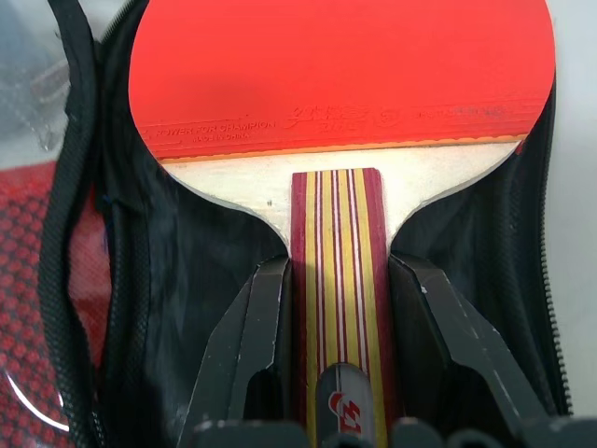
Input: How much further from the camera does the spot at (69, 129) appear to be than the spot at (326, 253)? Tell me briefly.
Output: 47 mm, approximately.
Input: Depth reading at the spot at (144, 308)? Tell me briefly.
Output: It's about 115 mm away.
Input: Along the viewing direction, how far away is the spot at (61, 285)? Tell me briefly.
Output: Estimated at 111 mm.
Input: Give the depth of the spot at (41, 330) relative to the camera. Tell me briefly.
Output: Somewhere near 107 mm.
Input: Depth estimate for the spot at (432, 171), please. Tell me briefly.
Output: That's 102 mm.
